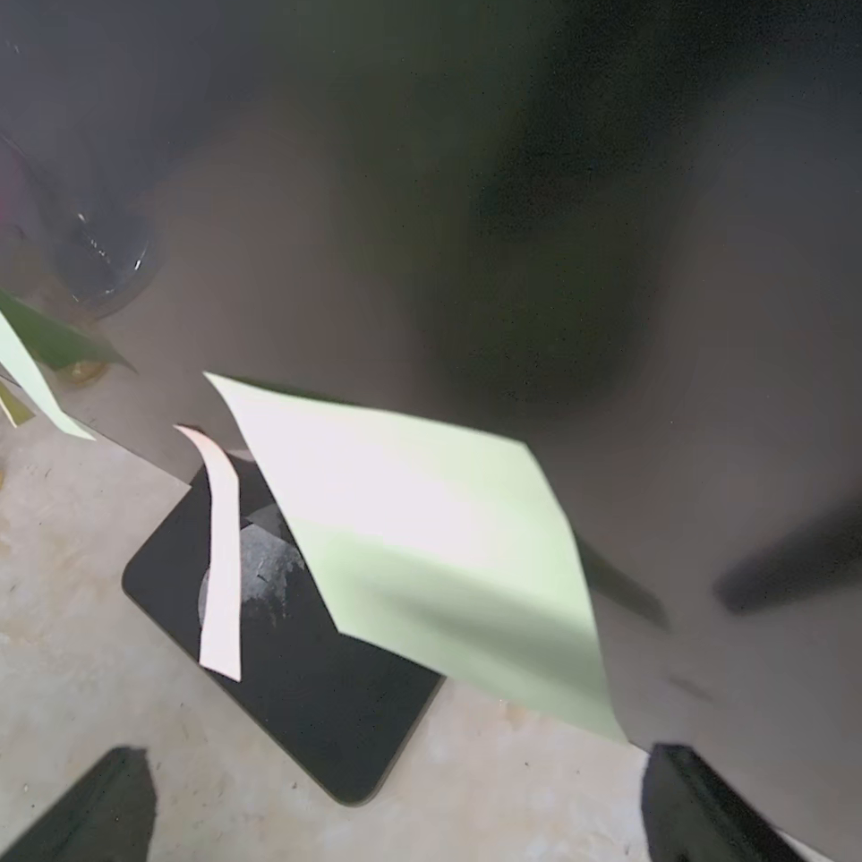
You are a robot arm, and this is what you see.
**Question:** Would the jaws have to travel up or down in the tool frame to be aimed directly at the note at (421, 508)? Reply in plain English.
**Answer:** To aim directly at the note at (421, 508), the end effector must shift, in its own frame, up.

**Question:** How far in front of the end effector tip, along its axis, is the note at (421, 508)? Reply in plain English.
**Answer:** Depth-wise, along the approach, the note at (421, 508) lies in front of the fingers by 0.020 metres.

